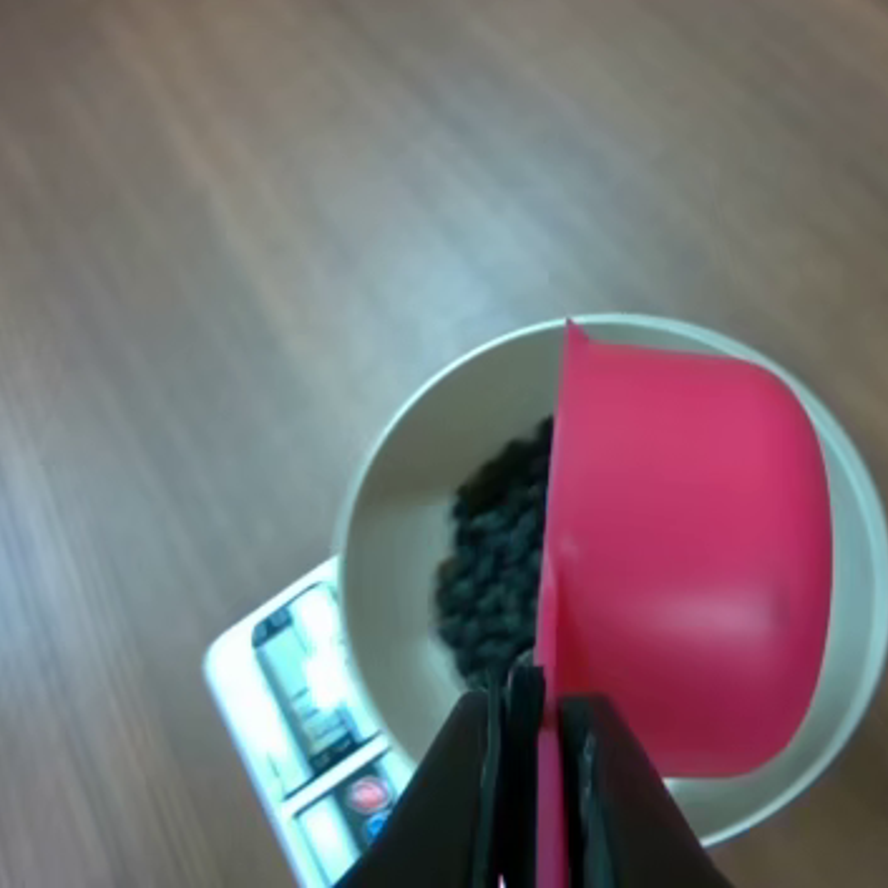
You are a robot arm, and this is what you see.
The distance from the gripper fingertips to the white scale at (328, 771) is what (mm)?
About 254 mm from the white scale at (328, 771).

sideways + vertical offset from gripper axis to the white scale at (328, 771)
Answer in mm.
Go 83 mm left and 178 mm down.

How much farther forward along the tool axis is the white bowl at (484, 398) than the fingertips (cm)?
Around 20.2 cm to go.

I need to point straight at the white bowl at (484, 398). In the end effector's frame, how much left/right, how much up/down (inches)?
The gripper should go 0.8 in left and 1.6 in down.

